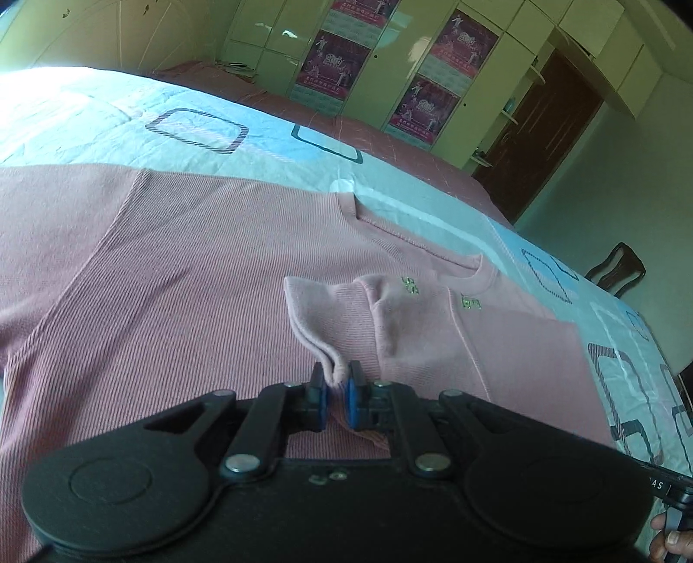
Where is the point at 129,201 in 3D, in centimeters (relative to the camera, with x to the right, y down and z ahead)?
(-14.4, -6.4, 18.1)

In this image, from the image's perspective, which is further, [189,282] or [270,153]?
[270,153]

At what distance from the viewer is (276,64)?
6.120 feet

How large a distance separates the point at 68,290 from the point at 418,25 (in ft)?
8.244

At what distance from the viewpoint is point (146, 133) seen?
255mm

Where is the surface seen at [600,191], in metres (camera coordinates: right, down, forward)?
(2.564, -1.003, 2.261)

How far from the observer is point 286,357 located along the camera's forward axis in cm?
16.2

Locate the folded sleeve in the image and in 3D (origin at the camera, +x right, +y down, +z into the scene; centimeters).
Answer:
(334, 368), at (-0.2, 3.6, 15.1)

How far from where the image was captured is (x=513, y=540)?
0.036 meters

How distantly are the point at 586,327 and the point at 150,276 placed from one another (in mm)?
610

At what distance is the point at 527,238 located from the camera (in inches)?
125.10

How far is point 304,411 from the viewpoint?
101 mm

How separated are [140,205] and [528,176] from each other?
12.148ft

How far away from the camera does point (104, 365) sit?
4.37 inches

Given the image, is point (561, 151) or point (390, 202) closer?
point (390, 202)

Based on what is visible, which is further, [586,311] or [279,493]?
[586,311]

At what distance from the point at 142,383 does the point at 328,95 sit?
243.8 centimetres

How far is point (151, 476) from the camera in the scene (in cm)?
4.9
